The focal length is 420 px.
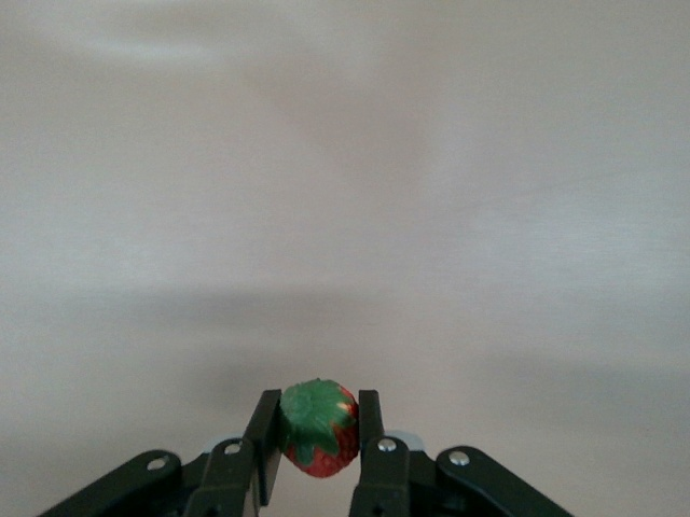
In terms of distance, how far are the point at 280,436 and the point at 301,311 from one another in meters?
0.20

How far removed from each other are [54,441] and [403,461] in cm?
38.4

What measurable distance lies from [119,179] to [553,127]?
14.38 inches

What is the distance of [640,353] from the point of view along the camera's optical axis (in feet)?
1.02

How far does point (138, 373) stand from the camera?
35.5 cm

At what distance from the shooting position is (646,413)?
30.9 centimetres

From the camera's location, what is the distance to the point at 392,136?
13.31 inches

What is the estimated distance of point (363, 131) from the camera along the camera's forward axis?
34.1cm

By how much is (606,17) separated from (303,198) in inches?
10.88

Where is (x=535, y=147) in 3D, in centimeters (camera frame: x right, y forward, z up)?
(14.7, 32.5, 8.9)

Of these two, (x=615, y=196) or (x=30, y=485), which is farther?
(x=30, y=485)

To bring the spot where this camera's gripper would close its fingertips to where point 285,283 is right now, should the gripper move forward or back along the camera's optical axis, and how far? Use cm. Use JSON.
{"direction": "forward", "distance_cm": 18.0}

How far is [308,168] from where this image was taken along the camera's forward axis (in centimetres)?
34.5

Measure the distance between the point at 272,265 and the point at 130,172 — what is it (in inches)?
5.97

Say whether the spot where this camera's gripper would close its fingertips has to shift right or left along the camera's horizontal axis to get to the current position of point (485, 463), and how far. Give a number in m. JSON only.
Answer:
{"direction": "right", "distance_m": 0.046}

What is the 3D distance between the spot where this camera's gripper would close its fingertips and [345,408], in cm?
2.4

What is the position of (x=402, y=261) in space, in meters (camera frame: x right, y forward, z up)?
(0.044, 0.334, -0.001)

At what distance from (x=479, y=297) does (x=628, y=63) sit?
0.21 meters

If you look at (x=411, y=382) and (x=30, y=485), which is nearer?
(x=411, y=382)

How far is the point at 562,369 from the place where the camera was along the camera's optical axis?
31.6 centimetres

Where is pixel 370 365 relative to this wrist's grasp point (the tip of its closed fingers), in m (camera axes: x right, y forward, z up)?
(0.029, 0.169, -0.025)

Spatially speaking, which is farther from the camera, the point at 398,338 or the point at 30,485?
the point at 30,485

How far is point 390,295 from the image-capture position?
0.33 m

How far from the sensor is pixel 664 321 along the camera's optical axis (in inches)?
12.18

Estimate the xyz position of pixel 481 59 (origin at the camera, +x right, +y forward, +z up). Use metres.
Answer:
(0.107, 0.333, 0.161)
